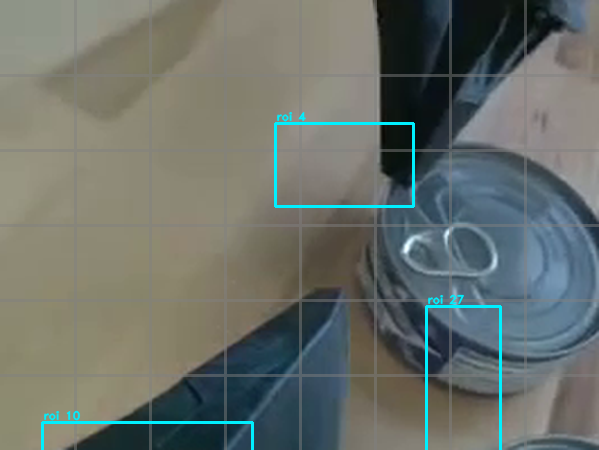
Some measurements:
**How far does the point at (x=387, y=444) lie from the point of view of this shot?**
In this image, the depth of the point at (x=387, y=444) is roughly 222 mm.

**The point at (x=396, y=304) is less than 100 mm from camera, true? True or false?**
False

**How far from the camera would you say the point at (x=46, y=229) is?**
The camera is separated from the point at (x=46, y=229) by 243 mm.

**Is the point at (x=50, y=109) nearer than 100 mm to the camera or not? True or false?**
False

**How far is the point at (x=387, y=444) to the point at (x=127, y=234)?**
The point at (x=387, y=444) and the point at (x=127, y=234) are 105 mm apart.

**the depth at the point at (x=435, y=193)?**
The distance between the lens and the point at (x=435, y=193) is 248 mm.

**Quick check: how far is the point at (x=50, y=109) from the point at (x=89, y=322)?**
The estimated distance from the point at (x=89, y=322) to the point at (x=50, y=109) is 84 mm.

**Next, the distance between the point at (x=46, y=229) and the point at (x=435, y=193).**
In the real scene, the point at (x=46, y=229) and the point at (x=435, y=193) are separated by 122 mm, point to point.

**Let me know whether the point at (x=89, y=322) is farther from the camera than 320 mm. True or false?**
False

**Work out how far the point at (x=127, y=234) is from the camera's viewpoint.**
The camera sees the point at (x=127, y=234) at a depth of 247 mm.

